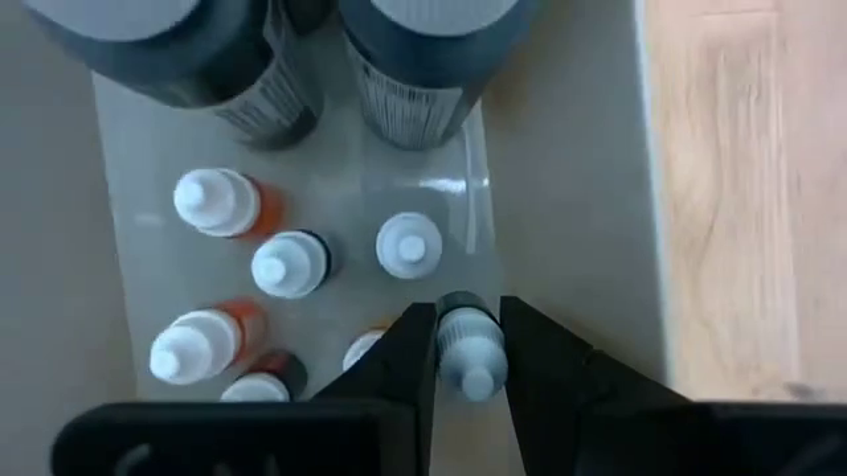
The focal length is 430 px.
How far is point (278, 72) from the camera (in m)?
0.083
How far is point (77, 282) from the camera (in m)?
0.124
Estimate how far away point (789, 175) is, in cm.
15.8
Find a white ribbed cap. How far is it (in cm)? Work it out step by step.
Location: (406, 237)
Edge pixels: (376, 245), (441, 245)
Apparent size = 441 - 376 = 65 px
True size ≈ 1.7 cm
Depth = focal length * true size / apparent size = 430 * 1.7 / 65 = 11.2 cm
